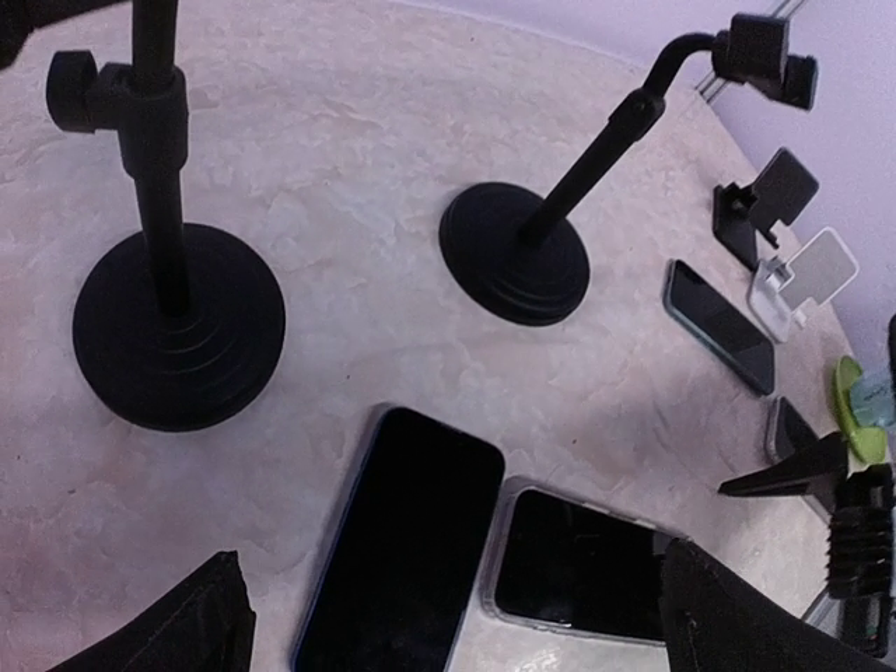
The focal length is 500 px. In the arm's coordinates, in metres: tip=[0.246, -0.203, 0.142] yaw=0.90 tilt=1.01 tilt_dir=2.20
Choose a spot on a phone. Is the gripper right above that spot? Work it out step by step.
Phone: at (387, 609)
Where the gripper would land: (339, 580)
Error right in the image ≈ 0.023 m
Error up in the image ≈ -0.013 m
Image right, in the arm's axes = (cos(yaw), sin(yaw)) = (cos(0.90), sin(0.90)) = (0.622, 0.783)
Image up, in the arm's axes = (-sin(yaw), cos(yaw)) = (-0.783, 0.622)
Move = error right · image right + error up · image up = 0.023 · (0.622, 0.783) + (-0.013) · (-0.783, 0.622) = (0.024, 0.010) m
New position = tip + move = (0.246, -0.203) + (0.024, 0.010) = (0.270, -0.193) m
Distance to move = √(0.024² + 0.010²) = 0.026 m
Lined up (within 0.02 m)? 0.026 ≥ 0.02, so no
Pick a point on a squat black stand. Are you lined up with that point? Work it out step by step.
Squat black stand: at (178, 328)
Where the gripper would land: (339, 580)
Error right in the image ≈ -0.089 m
Error up in the image ≈ 0.106 m
Image right, in the arm's axes = (cos(yaw), sin(yaw)) = (cos(0.90), sin(0.90)) = (0.622, 0.783)
Image up, in the arm's axes = (-sin(yaw), cos(yaw)) = (-0.783, 0.622)
Move = error right · image right + error up · image up = -0.089 · (0.622, 0.783) + 0.106 · (-0.783, 0.622) = (-0.138, -0.004) m
New position = tip + move = (0.246, -0.203) + (-0.138, -0.004) = (0.108, -0.207) m
Distance to move = √((-0.138)² + (-0.004)²) = 0.138 m
Lined up (within 0.02 m)? 0.138 ≥ 0.02, so no
